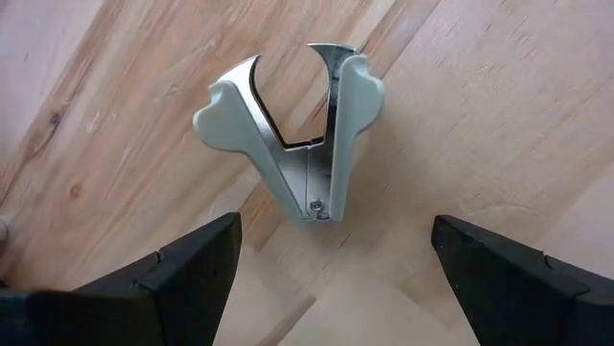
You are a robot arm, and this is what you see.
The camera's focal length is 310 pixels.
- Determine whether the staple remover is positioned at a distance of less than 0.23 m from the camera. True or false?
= True
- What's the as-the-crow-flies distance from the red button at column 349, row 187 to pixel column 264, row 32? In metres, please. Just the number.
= No red button visible
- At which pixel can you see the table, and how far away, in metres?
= column 499, row 115, 0.102 m
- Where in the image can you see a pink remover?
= No pink remover visible
